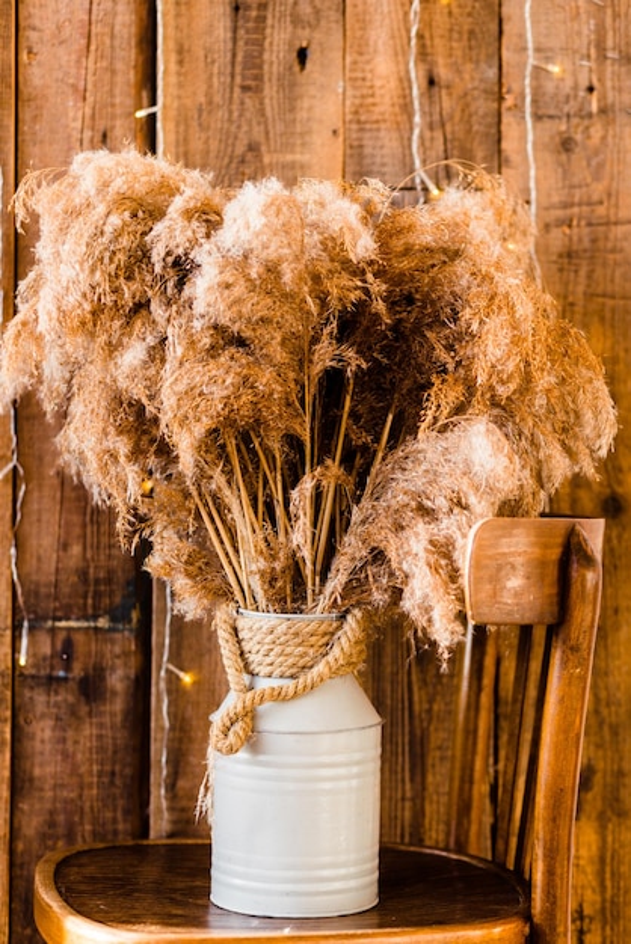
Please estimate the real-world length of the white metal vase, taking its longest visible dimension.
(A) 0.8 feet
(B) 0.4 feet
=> (A)
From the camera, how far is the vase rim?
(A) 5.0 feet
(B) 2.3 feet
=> (A)
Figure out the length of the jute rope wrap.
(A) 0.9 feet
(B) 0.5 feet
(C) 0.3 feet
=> (B)
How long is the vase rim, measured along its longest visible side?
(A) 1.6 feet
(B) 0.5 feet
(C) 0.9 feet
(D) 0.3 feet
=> (D)
